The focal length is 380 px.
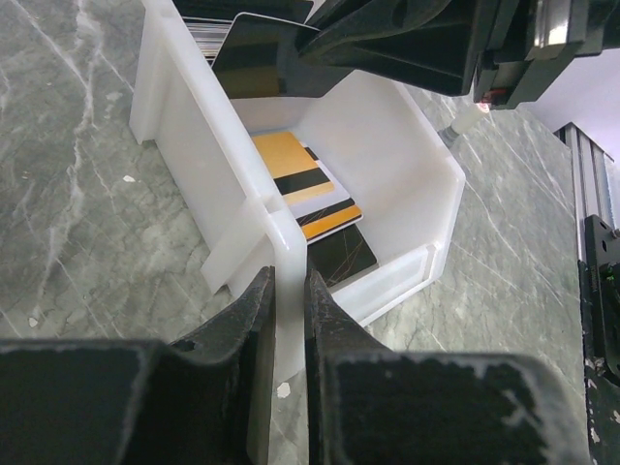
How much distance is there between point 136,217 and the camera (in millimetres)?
186

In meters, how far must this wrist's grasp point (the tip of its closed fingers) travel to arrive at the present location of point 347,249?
0.083

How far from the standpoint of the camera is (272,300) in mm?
114

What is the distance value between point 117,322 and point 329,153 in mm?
157

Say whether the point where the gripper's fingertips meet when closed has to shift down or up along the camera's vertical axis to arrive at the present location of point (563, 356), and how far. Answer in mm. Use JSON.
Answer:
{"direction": "down", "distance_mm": 78}

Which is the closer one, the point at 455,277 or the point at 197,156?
the point at 197,156

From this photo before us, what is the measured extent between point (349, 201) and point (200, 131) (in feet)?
0.356

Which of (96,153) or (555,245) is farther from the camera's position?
(555,245)

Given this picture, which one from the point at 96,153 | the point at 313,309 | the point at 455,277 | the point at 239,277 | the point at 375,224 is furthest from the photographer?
the point at 455,277

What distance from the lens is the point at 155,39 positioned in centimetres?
15.1

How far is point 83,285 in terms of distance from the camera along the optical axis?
0.530 ft

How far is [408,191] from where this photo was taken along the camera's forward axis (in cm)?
21.7

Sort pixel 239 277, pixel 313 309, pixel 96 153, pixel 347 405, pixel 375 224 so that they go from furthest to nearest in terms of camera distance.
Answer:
pixel 375 224 → pixel 96 153 → pixel 239 277 → pixel 313 309 → pixel 347 405

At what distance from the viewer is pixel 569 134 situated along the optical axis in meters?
0.538

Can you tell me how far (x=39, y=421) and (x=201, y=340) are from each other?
51 mm

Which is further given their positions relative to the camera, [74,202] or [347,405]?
[74,202]

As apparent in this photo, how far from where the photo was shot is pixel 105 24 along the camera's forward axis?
0.753 ft

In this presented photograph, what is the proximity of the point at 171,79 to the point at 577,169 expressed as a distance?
1.717 ft

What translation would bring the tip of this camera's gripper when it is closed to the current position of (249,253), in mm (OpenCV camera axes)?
(-24, -12, -1)

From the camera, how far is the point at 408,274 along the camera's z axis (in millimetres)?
201

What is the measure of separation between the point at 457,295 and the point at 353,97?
0.156 m

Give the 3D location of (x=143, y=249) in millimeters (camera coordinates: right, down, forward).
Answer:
(-79, 7, 181)

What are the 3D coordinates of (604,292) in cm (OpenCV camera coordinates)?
(28.0, 5.4, 35.5)

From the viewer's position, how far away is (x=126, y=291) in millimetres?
169

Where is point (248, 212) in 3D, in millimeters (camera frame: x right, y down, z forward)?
(-22, -8, 136)

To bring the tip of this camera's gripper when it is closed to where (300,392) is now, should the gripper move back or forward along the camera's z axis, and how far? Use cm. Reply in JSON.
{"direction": "forward", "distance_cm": 3.6}
